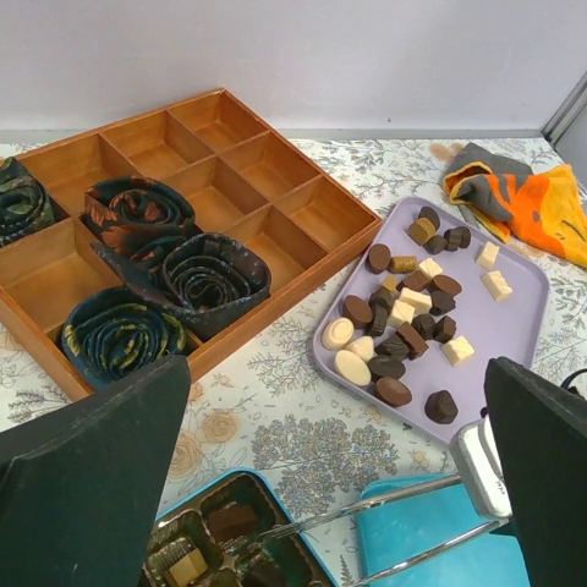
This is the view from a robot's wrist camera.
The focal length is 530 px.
Prompt: On the image's horizontal axis, does the wooden divided tray located at (264,198) fall left or right of the chocolate located at (440,409)?
Response: left

Prompt: With the chocolate located at (440,409) as the fixed target, is the wooden divided tray located at (264,198) moved down or up in the image?
Response: down

Prompt: Will the fingertips go beyond the wooden divided tray located at (264,198) if the gripper is pushed forward 500 mm?
Response: yes

